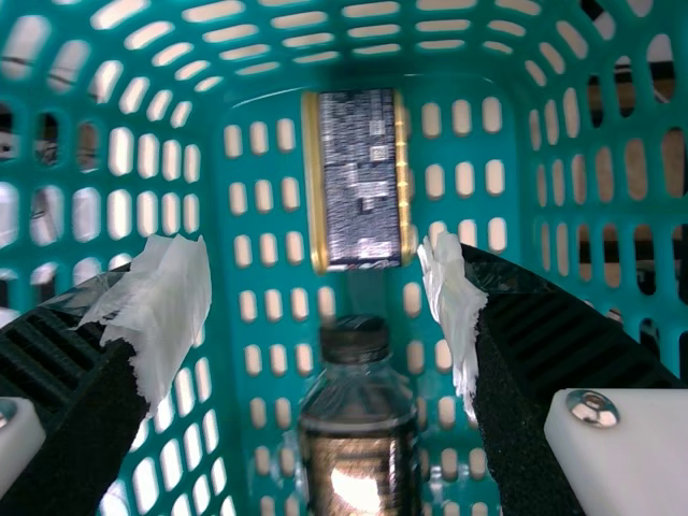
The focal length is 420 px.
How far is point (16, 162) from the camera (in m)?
0.15
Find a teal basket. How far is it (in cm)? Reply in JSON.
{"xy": [152, 112], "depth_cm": 22.0}
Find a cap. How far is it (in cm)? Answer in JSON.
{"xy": [355, 339], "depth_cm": 22.1}
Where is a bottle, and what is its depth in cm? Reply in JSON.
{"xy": [357, 418], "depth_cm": 21.1}
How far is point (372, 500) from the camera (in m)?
0.21
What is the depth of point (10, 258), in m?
0.15
